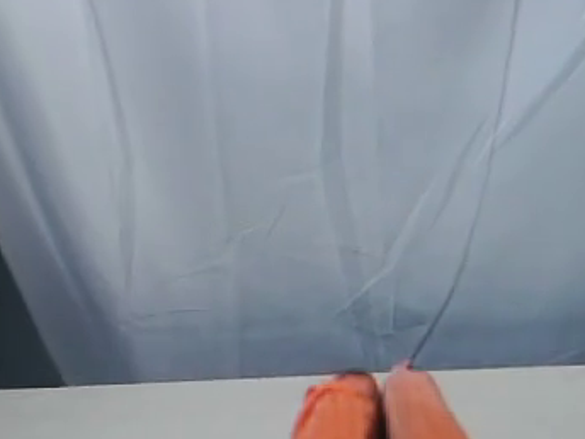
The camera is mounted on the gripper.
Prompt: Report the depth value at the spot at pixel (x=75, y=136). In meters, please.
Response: 0.784 meters

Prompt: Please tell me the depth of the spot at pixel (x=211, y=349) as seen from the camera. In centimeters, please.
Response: 85.2 centimeters

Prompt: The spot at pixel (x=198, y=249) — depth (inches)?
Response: 32.3 inches

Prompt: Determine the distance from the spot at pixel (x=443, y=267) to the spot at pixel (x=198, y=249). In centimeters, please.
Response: 24.4 centimeters

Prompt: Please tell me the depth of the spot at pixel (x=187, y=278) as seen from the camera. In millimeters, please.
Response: 829 millimeters

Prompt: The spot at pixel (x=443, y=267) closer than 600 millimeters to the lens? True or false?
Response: false

